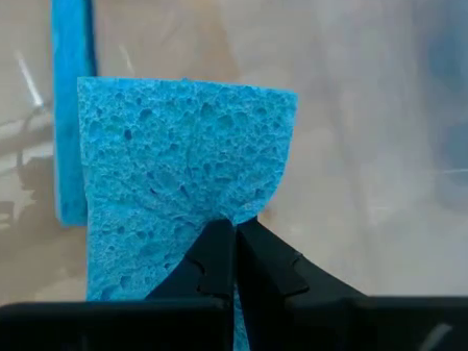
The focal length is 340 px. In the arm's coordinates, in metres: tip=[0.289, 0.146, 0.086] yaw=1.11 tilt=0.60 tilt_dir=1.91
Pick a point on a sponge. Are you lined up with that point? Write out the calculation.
Sponge: pixel (178, 179)
Spot straight below the gripper: (145, 209)
Error right in the picture ≈ -0.017 m (as if seen from straight overhead; perspective puts the point's pixel right of the landing spot)
Error up in the picture ≈ 0.015 m
Picture right, in the arm's axes = (cos(yaw), sin(yaw)) = (cos(1.11), sin(1.11)) = (0.445, 0.896)
Picture up, in the arm's axes = (-sin(yaw), cos(yaw)) = (-0.896, 0.445)
Move = error right · picture right + error up · picture up = -0.017 · (0.445, 0.896) + 0.015 · (-0.896, 0.445) = (-0.021, -0.009) m
Target = tip + move = (0.289, 0.146) + (-0.021, -0.009) = (0.268, 0.137) m
Length of the move = √((-0.021)² + (-0.009)²) = 0.023 m
Lined up (within 0.02 m)? 0.023 ≥ 0.02, so no
